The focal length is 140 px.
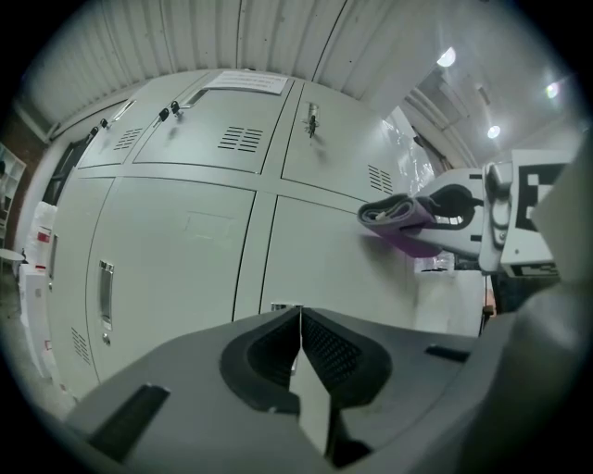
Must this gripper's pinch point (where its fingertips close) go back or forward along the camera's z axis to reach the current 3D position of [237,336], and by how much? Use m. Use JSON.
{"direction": "back", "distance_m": 0.053}

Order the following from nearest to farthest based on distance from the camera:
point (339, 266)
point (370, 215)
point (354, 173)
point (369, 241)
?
point (370, 215)
point (339, 266)
point (369, 241)
point (354, 173)

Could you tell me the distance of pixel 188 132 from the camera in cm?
18.4

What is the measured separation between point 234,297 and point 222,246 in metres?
0.065

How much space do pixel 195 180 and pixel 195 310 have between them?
0.180 m

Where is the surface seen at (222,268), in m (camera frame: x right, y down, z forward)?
(-0.093, 0.039, 0.159)

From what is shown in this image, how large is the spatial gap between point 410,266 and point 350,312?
168 millimetres

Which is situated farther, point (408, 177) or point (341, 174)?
point (408, 177)

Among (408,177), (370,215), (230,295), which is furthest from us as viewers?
(408,177)

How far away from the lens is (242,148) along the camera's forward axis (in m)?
0.202

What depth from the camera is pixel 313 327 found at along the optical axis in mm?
89

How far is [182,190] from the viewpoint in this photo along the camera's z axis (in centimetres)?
16.4

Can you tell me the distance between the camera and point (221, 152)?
0.630 ft

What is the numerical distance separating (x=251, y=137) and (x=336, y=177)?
6.71 inches

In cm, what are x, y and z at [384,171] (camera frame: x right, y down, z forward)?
(20.7, -15.7, 28.1)

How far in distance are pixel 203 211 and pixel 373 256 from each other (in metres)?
0.270

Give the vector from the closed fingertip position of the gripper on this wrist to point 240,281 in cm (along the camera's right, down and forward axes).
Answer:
(-7.9, 0.1, 5.1)

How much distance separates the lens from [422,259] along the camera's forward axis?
0.255m

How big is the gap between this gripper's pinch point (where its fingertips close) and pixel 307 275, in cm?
7.4

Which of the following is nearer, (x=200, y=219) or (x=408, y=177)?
(x=200, y=219)

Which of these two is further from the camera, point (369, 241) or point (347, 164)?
point (347, 164)

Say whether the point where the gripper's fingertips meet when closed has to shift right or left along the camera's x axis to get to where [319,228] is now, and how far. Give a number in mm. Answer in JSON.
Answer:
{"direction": "right", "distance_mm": 24}

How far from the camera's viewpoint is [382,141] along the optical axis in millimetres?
319

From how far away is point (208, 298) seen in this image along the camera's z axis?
14.6 cm

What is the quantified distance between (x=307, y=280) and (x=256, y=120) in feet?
1.018

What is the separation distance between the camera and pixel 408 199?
128 mm

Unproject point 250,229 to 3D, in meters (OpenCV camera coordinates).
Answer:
(-0.062, -0.011, 0.178)
